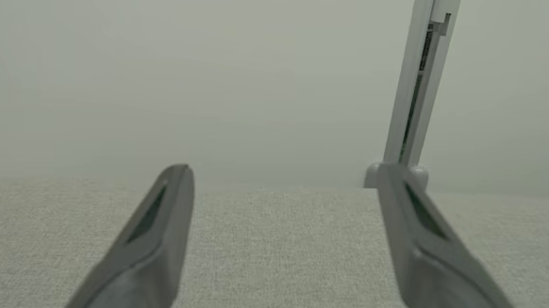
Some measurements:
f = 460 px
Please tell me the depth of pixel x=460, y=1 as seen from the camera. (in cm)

It's roughly 69 cm from the lens.

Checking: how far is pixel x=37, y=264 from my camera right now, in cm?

Close to 33 cm.

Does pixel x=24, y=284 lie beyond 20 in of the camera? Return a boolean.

False

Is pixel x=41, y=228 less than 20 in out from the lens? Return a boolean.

True

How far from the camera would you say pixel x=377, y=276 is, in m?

It's about 0.32 m away.

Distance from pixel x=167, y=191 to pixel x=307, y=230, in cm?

Approximately 29 cm.

